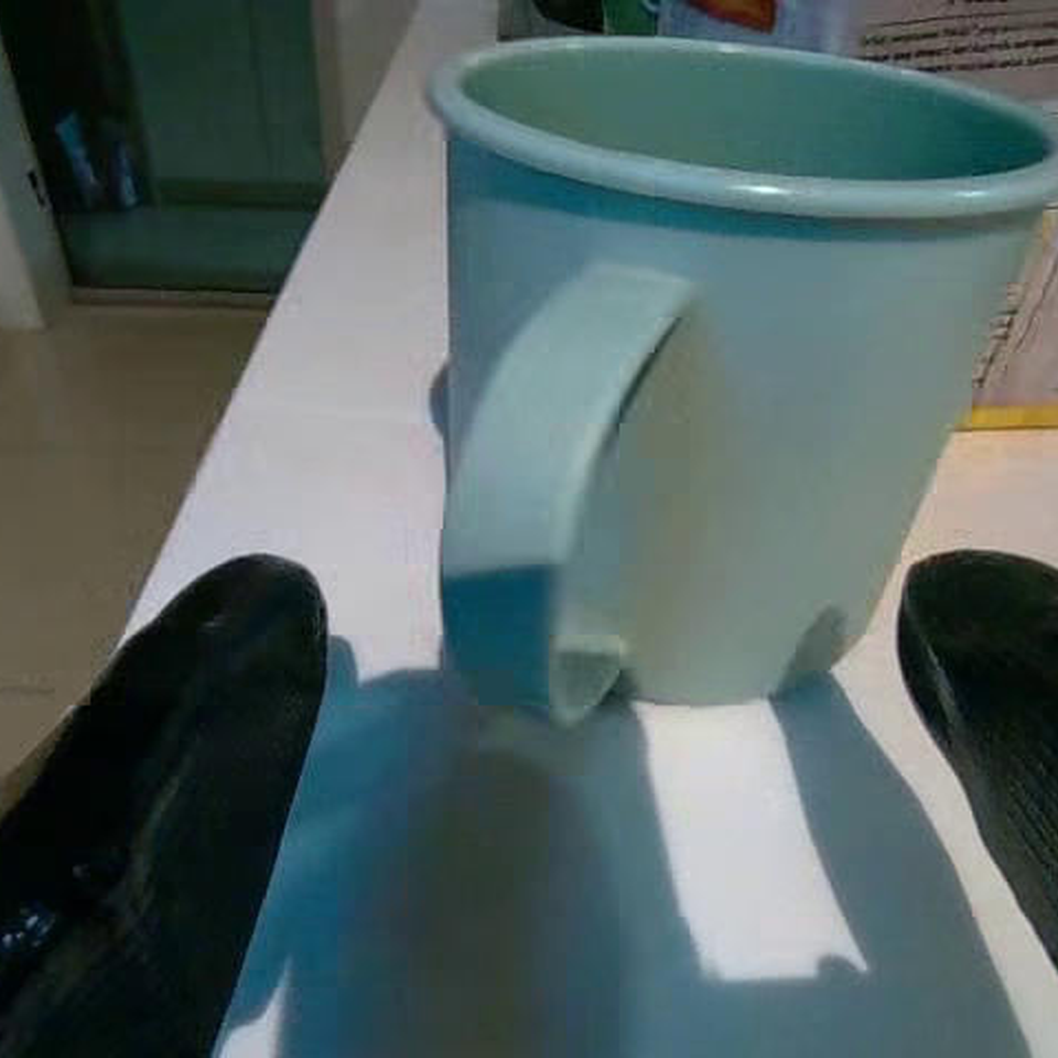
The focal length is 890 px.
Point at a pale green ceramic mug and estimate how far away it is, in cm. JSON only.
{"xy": [726, 353], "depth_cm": 9.7}
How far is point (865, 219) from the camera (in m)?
0.09
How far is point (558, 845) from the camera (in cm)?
11.4
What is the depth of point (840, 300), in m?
0.10
